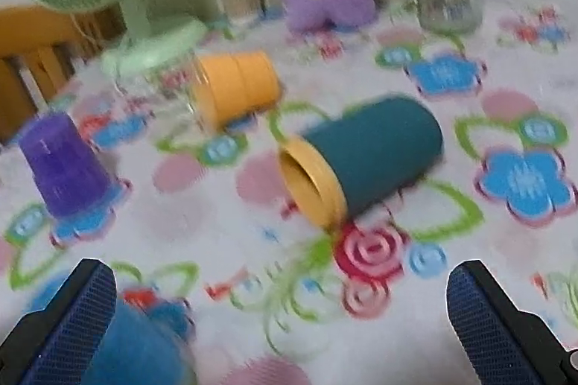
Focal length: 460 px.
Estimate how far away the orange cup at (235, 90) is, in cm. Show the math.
Physical span ≈ 6.3 cm
Edge pixels: (219, 54), (246, 114)
Span in the image = sqrt((246 - 219)^2 + (114 - 54)^2) = 66 px
Distance from the camera = focal length * physical span / span in the image = 460 * 6.3 / 66 = 43.9 cm
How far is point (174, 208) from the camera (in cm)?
37.0
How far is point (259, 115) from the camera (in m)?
0.457
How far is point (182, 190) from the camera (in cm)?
38.6
